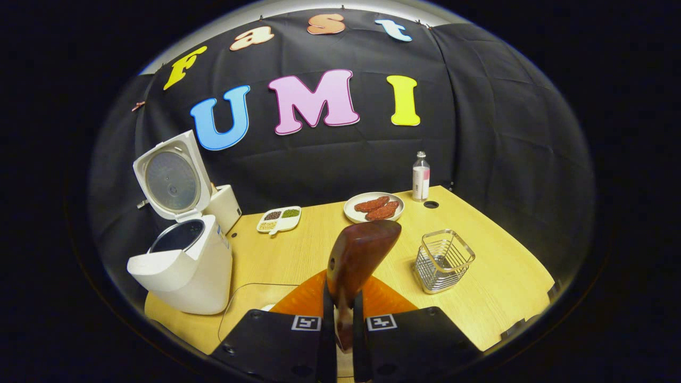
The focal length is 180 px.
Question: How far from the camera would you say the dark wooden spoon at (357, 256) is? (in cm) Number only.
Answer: 7.4

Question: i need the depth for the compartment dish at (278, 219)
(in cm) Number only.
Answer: 56.6

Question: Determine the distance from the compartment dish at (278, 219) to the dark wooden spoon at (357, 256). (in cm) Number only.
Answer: 54.6

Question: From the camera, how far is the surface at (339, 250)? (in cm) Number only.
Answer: 8.0

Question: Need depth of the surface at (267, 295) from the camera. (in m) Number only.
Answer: 0.276

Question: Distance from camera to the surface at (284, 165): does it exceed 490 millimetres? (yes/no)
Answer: yes

